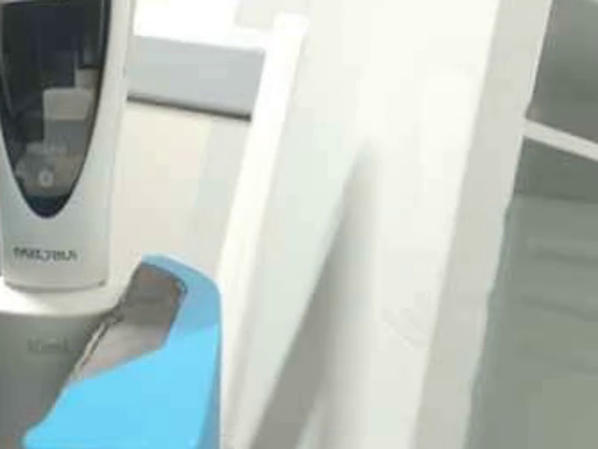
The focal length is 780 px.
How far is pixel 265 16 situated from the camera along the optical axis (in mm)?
634

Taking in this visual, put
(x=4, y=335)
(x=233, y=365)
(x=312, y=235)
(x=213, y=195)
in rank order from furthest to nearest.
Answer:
(x=213, y=195) → (x=312, y=235) → (x=233, y=365) → (x=4, y=335)

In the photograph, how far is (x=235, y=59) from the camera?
1.410ft

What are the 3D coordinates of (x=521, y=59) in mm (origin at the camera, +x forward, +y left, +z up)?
(396, -113, 84)

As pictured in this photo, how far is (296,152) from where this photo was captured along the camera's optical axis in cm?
54.3

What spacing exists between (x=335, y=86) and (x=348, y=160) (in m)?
0.059

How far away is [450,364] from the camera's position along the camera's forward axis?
0.393 meters

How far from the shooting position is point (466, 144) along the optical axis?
0.387m

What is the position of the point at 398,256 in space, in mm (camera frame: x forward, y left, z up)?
(418, -53, -17)

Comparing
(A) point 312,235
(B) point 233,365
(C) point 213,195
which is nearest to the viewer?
(B) point 233,365

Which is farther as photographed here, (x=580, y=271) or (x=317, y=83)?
(x=580, y=271)

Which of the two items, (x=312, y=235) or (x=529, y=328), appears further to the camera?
(x=529, y=328)

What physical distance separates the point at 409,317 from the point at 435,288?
24 millimetres

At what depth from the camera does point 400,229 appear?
0.420m

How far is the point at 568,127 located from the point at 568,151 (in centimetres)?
30.0

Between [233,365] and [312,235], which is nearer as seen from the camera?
[233,365]

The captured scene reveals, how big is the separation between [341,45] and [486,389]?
1.293 feet

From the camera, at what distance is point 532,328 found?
72.0cm

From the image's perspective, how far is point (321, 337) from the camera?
0.474 meters

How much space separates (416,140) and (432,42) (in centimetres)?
5.5

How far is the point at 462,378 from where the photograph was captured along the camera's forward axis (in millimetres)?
397

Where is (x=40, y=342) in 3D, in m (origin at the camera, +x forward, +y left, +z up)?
(0.121, 0.040, -0.018)

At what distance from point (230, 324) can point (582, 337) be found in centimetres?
39.6
